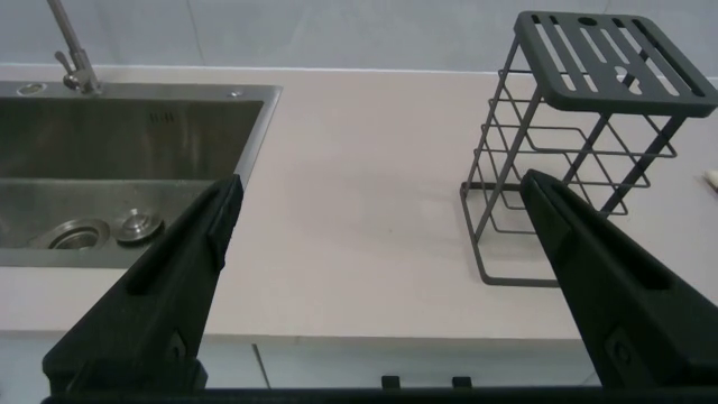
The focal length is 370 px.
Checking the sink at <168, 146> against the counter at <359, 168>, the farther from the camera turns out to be the sink.
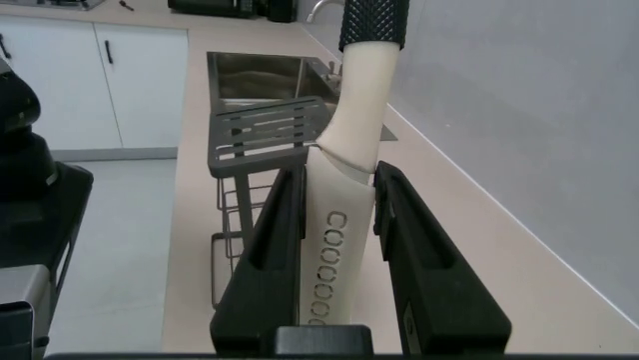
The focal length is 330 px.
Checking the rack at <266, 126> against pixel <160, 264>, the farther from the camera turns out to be pixel <160, 264>.
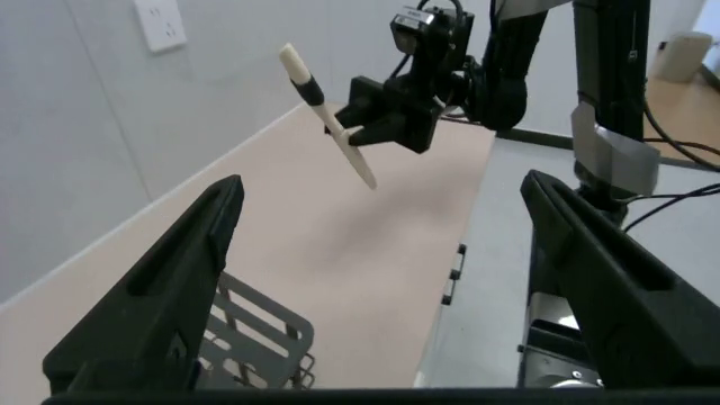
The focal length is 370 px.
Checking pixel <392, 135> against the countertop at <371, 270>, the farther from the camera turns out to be the countertop at <371, 270>.
